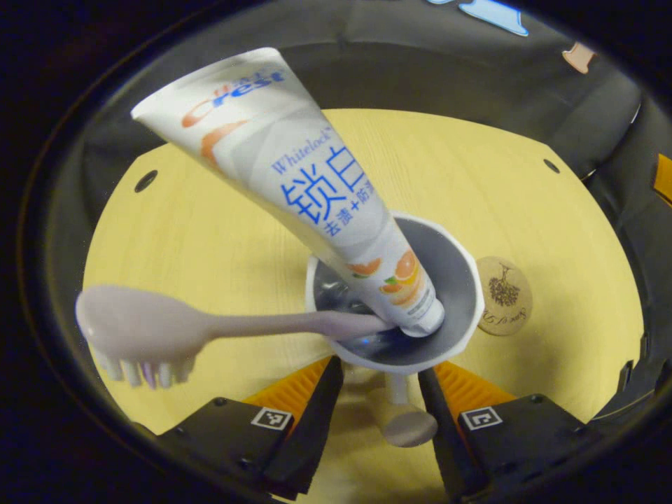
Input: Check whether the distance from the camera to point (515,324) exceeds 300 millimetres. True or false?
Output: False
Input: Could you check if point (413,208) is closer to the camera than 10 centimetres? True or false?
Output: False
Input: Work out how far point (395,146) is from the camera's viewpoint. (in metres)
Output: 0.276 metres
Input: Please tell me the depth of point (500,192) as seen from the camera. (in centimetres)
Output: 23.6 centimetres
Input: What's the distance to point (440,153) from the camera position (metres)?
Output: 0.272 metres
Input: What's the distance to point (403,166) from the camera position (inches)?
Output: 10.0 inches
